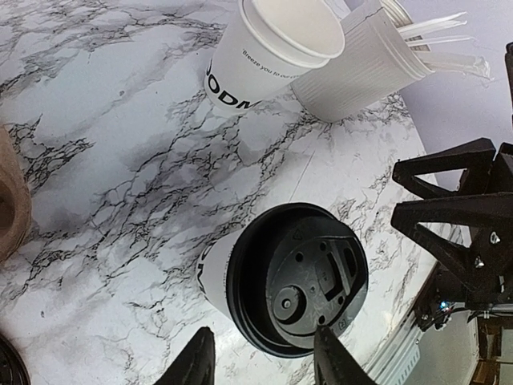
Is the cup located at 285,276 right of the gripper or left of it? Right
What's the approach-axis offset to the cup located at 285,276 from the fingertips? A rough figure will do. 0.03 metres
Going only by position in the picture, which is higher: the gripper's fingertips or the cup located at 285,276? The cup located at 285,276
